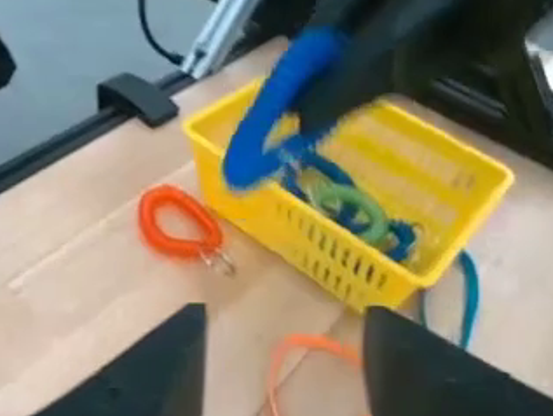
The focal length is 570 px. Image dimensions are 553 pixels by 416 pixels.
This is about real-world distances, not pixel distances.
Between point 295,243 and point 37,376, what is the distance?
5.55 inches

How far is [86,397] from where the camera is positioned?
6.4 centimetres

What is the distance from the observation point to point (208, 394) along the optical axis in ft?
0.844

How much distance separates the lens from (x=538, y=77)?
40.2cm

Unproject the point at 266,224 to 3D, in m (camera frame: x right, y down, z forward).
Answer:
(-0.006, 0.009, 0.305)

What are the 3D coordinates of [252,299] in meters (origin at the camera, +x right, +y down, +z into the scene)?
(-0.013, 0.049, 0.299)

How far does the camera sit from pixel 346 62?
0.178m

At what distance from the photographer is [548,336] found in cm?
31.4

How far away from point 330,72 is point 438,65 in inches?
1.65

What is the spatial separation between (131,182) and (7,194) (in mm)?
73

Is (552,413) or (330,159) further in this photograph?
(330,159)

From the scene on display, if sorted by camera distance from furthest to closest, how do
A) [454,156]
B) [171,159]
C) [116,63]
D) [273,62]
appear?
[116,63]
[273,62]
[171,159]
[454,156]

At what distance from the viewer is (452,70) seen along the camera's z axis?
200mm

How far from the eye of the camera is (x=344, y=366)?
0.920 ft

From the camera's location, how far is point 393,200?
36.1 cm

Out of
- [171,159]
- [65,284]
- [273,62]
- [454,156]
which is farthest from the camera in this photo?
[273,62]

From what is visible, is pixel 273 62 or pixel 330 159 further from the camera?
pixel 273 62

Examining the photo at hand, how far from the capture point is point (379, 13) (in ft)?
0.633

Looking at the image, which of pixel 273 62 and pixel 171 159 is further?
pixel 273 62

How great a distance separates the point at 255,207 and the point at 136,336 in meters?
0.091

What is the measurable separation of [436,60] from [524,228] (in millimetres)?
219

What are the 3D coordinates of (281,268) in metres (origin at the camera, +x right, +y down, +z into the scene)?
(0.002, 0.034, 0.318)

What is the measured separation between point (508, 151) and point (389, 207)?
131 mm
